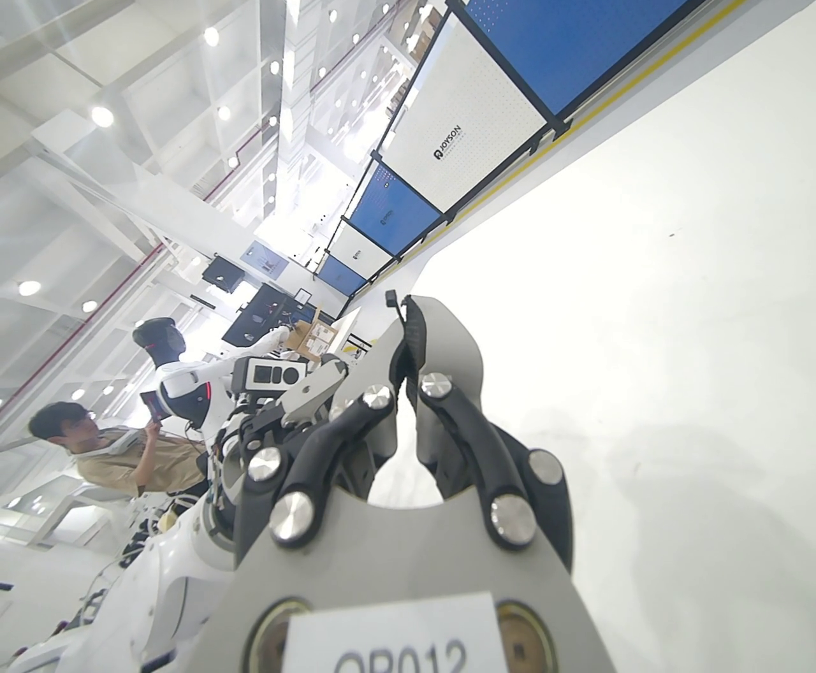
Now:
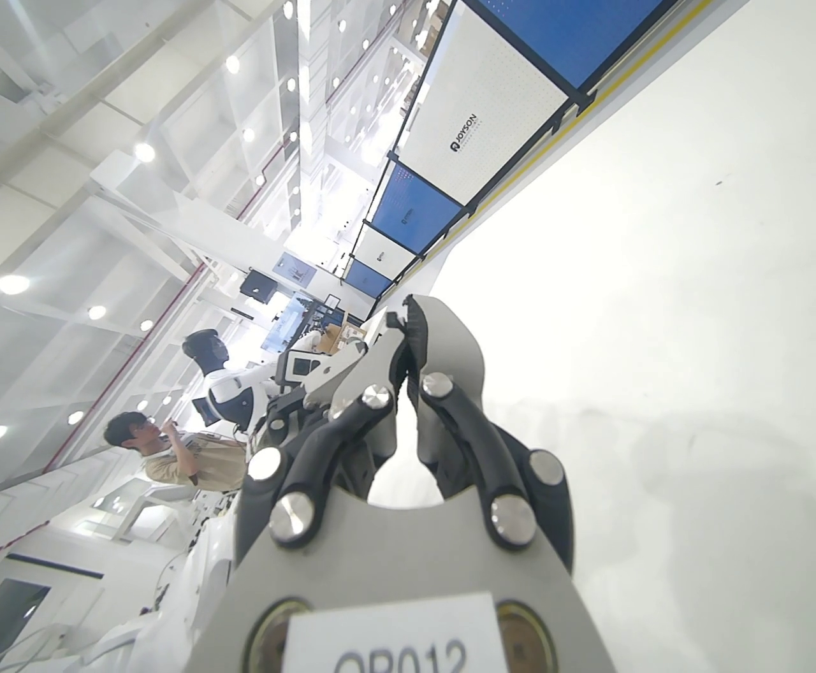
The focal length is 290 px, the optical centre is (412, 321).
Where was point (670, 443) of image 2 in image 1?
[634, 461]
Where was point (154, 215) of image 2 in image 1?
[108, 186]
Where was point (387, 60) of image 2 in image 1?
[376, 58]
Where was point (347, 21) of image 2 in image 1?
[338, 12]
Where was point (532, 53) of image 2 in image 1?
[517, 75]
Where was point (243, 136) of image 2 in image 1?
[218, 113]
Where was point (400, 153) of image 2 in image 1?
[383, 153]
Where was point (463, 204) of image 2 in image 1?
[442, 211]
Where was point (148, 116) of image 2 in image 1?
[108, 78]
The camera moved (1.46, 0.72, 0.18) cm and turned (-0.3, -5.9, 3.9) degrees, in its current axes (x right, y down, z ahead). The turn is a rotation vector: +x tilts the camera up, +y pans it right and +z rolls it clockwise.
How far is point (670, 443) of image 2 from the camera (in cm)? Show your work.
In image 1: (634, 461)
Lens distortion: small
Corrected for the turn = (634, 461) rotated by (0.3, 5.9, -3.9) degrees = (695, 454)
Disparity in x = 695 - 670 = 25 px
Pixels from centre = 695 - 412 = 283 px
Depth = (focal length * move right - pixels from centre * move ahead) / disparity = (290 * 1.46 - 283 * 0.18) / 25 = (423.4 - 50.94) / 25 = 372.46 / 25 = 14.9 cm
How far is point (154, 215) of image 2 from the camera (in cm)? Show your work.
In image 1: (108, 186)
Lens distortion: too large to triangulate
Depth ~ 420.5 cm
